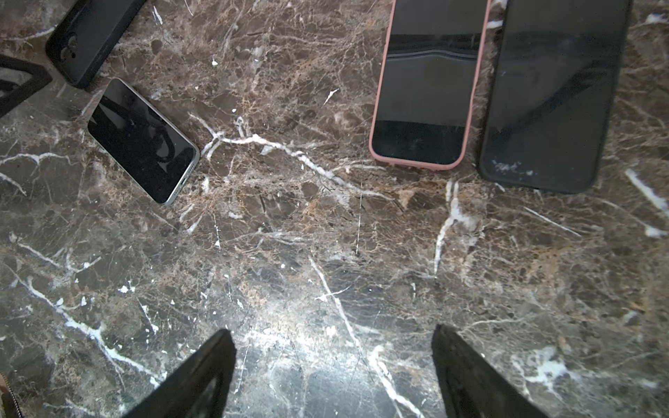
To wedge a folded napkin into the gap between the bare phone at (143, 141) and the pink-cased phone at (427, 91), which side of the bare phone at (143, 141) should it go against, from the camera's view: left or right? -> right
If the image were rotated by 180 degrees, would the pink-cased phone at (427, 91) lie to the right or left of the black-cased phone at (550, 94)? -> right
After mirroring the image left-to-right, would the black-cased phone at (550, 94) sit to the left or right of the bare phone at (143, 141)? -> left
